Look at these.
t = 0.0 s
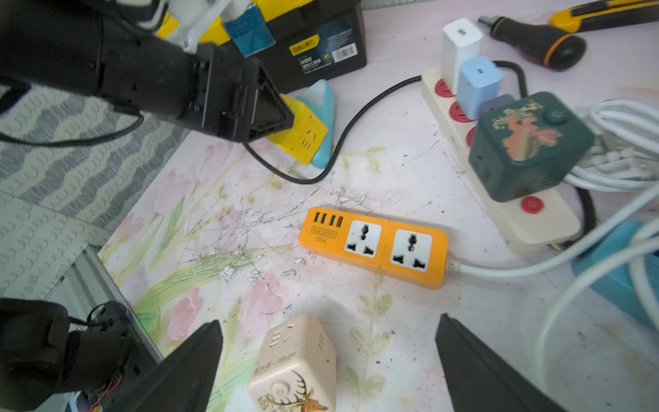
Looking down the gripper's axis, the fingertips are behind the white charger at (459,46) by 22.1 centimetres.
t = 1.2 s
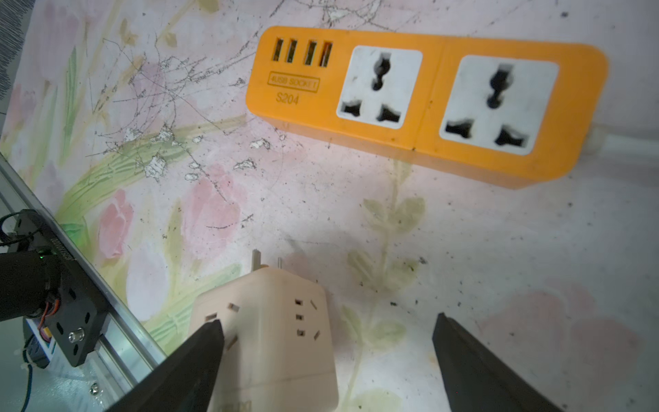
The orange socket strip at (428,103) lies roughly 10.2 centimetres from the fingertips.
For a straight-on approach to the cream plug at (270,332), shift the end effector 2.2 centimetres left and 0.5 centimetres up.
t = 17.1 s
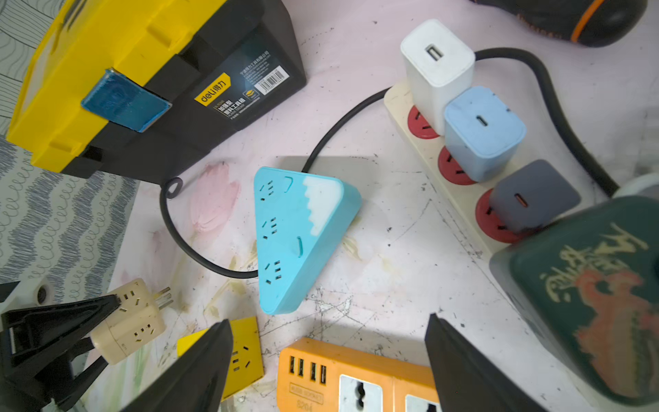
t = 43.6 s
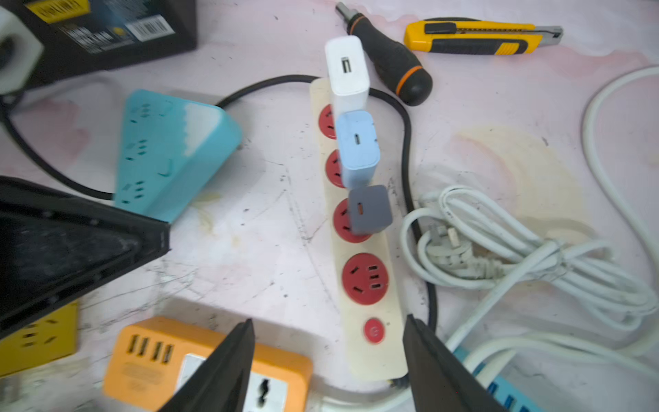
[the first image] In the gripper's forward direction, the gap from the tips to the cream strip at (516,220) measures 11.5 centimetres.
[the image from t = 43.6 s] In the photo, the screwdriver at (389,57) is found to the right of the gripper.
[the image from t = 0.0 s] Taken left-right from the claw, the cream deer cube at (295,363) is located 2.4 centimetres left.
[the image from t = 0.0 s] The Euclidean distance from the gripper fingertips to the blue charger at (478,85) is 25.8 centimetres.
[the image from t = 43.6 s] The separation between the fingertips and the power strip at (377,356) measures 10.3 centimetres.
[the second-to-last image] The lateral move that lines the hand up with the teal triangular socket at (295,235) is 2.9 centimetres left.
